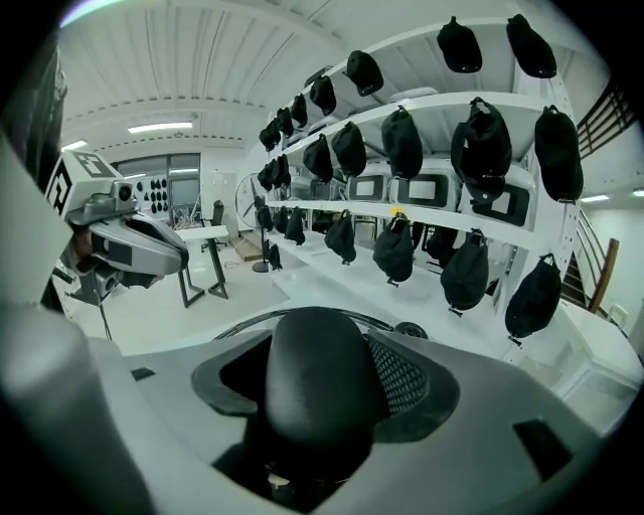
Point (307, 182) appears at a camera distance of 131.7 cm.
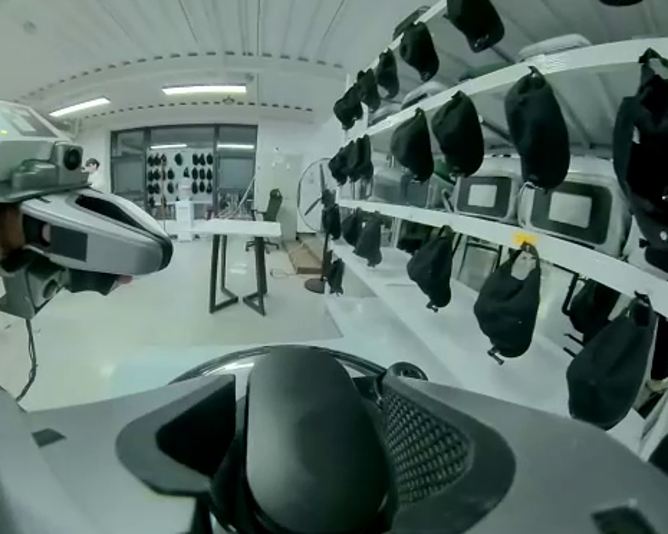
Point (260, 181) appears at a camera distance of 396.6 cm.
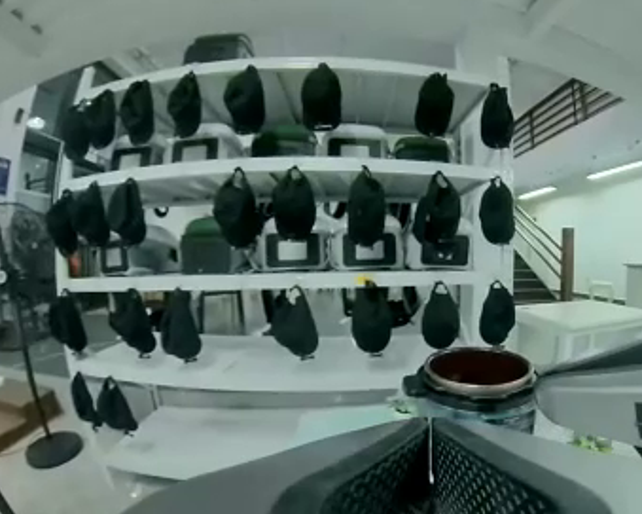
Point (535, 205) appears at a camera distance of 487.9 cm.
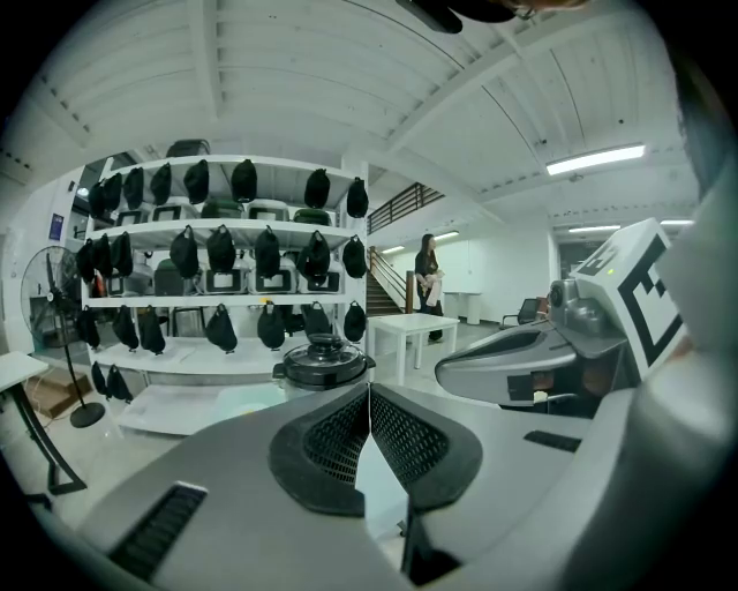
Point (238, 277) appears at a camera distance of 96.7 cm.
